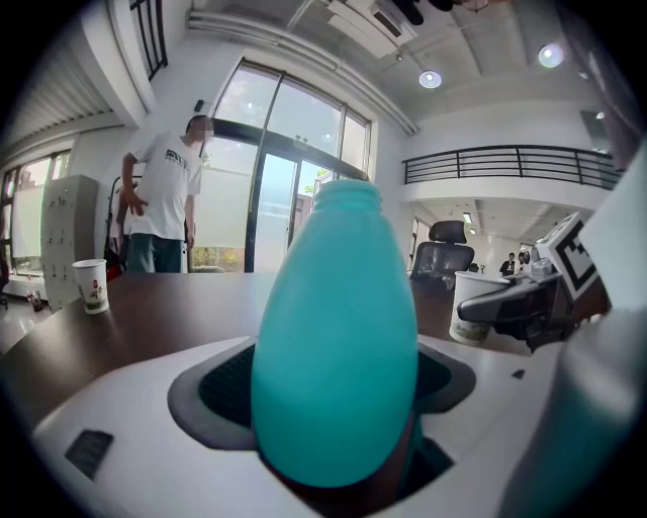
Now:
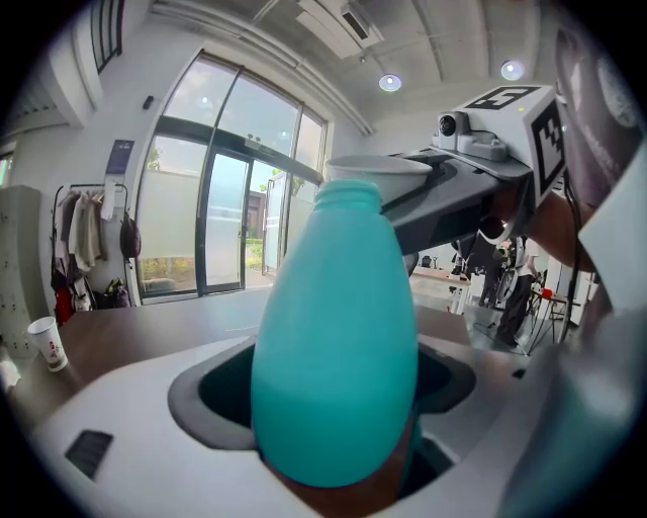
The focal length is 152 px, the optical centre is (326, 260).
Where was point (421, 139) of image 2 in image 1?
[465, 136]
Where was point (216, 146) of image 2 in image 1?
[267, 146]
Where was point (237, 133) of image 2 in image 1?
[285, 134]
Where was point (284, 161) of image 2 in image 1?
[331, 161]
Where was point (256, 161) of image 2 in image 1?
[304, 161]
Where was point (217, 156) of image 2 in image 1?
[268, 156]
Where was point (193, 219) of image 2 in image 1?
[245, 213]
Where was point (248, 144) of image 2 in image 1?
[296, 144]
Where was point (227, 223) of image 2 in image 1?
[277, 218]
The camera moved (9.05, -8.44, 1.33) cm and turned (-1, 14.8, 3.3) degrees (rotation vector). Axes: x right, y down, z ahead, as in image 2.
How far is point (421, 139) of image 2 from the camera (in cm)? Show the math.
In image 1: (465, 136)
Lens distortion: too large to triangulate
Depth ≈ 287.6 cm
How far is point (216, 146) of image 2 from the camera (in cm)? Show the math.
In image 1: (267, 146)
Lens distortion: too large to triangulate
Depth ≈ 173.6 cm
